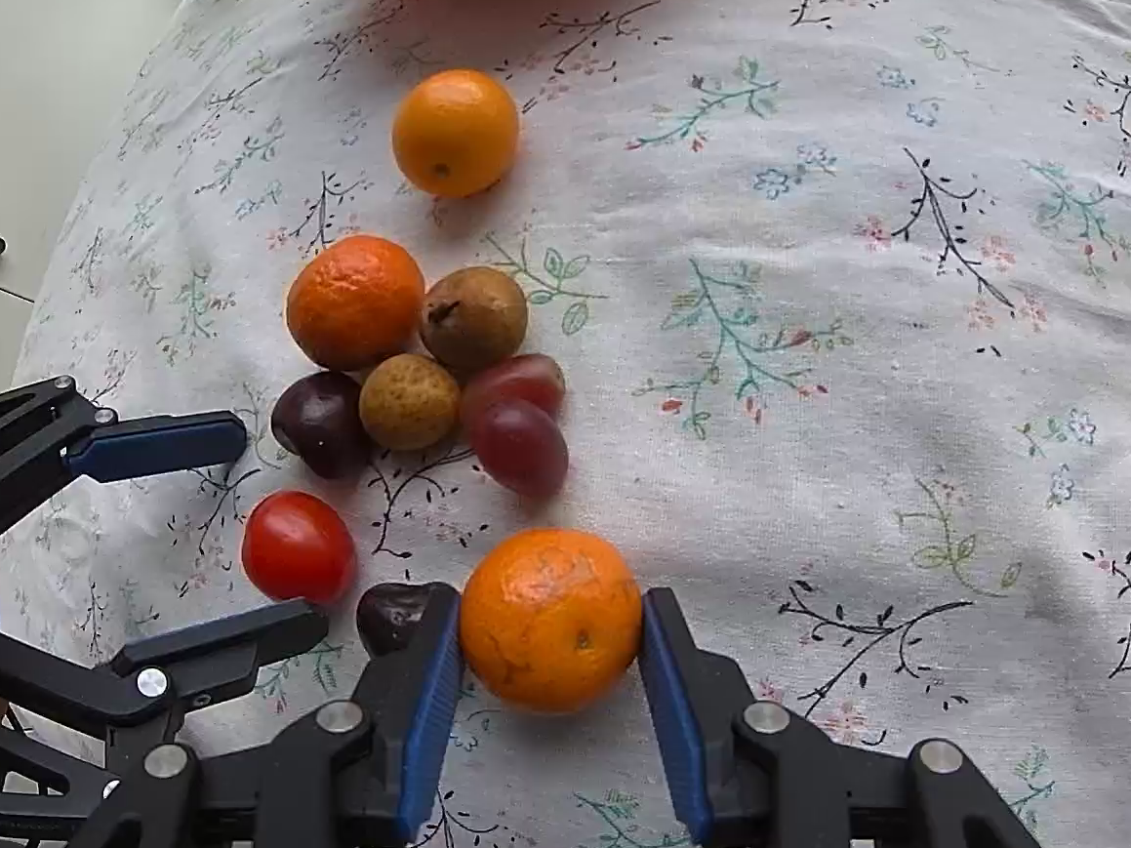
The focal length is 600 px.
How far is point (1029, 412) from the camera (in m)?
0.107
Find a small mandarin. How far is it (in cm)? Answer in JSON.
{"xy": [550, 619], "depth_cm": 10.6}
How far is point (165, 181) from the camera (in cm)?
24.6
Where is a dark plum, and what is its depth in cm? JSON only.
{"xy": [397, 614], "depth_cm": 13.5}
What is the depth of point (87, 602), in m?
0.215
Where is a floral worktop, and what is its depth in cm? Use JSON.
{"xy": [890, 187], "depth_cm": 12.8}
